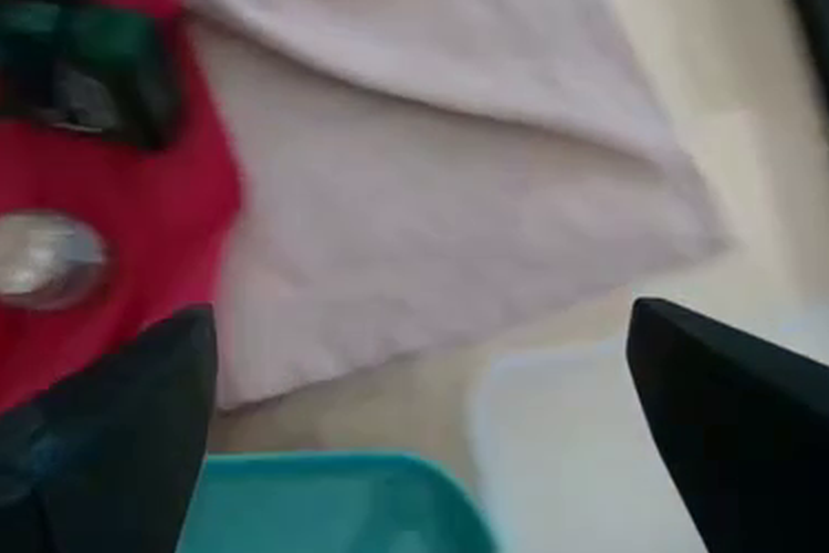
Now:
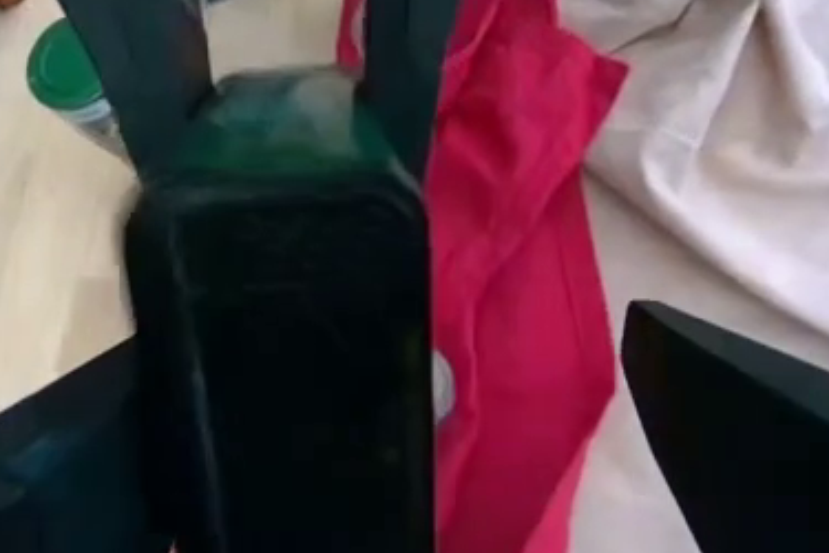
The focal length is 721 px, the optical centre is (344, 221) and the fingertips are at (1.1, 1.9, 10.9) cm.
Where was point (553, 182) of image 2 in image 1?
[145, 21]
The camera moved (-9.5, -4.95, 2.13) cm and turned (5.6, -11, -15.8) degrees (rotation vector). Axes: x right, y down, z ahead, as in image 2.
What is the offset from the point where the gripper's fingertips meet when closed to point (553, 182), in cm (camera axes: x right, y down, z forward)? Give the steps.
Same point in image 1: (145, 21)
Lens distortion: small
With the camera's turn undone = (145, 21) rotated by (-5.6, 11, 15.8) degrees = (338, 73)
Shift in x = 338 − 553 = -215 px
Pixels from centre = 338 − 344 = -6 px
Depth = (focal length × move right − pixels from centre × move ahead) / shift = (721 × (-9.5) − (-6) × 2.13) / (-215) = (-6849.5 − (-12.78)) / (-215) = -6836.72 / (-215) = 31.8 cm
Right of the camera = (x − centre x) × depth / focal length = (553 − 344) × 31.8 / 721 = 9.2 cm
Down from the camera = (y − centre y) × depth / focal length = (182 − 221) × 31.8 / 721 = -1.7 cm
From the fingertips = (right, down, depth) − fingertips = (9.2, -1.7, 31.8) − (1.1, 1.9, 10.9) = (8.1, -3.6, 20.9) cm
Between the fingers? no
